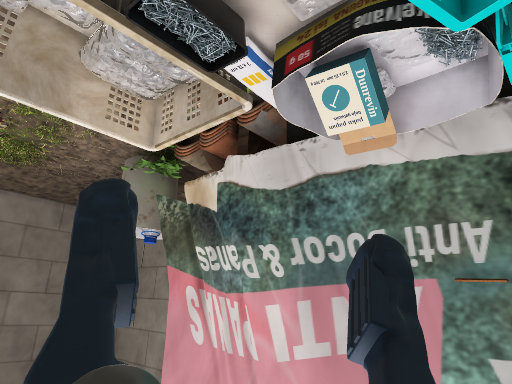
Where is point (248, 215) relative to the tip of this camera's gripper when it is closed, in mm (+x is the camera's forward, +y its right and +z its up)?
(844, -18, -49)

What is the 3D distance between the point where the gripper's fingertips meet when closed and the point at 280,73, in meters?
0.484

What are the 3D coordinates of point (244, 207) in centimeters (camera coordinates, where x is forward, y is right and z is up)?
(98.1, -3.1, -4.2)

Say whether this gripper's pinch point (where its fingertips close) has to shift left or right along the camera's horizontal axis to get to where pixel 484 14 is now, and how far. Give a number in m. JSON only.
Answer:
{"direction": "right", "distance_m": 0.239}

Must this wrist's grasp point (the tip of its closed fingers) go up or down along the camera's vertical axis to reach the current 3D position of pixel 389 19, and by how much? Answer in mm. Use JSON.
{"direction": "up", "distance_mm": 227}

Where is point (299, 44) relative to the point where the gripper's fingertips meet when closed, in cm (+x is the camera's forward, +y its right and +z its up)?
(42.3, 6.8, 23.6)

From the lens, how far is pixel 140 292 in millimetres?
2452

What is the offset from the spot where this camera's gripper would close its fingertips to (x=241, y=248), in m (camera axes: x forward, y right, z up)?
(0.824, -0.036, -0.134)

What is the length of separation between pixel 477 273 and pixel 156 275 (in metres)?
2.070

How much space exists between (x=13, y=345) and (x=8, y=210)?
2.652ft

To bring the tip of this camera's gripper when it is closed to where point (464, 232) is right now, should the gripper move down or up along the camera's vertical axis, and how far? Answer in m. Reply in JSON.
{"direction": "down", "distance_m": 0.060}

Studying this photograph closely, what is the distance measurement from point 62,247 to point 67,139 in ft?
4.062

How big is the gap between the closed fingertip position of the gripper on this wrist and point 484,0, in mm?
401

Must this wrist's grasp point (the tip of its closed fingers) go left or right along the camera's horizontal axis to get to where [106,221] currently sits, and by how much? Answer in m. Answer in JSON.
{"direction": "left", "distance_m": 0.037}

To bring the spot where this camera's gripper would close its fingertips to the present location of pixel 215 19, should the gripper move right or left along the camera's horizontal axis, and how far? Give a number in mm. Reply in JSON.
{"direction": "left", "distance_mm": 52}

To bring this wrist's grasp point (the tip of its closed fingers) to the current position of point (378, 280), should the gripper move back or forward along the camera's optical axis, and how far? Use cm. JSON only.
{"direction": "back", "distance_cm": 1.7}

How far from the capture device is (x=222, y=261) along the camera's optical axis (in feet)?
3.297

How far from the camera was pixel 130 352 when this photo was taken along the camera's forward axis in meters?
2.352

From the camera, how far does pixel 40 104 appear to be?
2.626ft

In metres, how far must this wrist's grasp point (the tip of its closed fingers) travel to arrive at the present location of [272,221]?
0.787
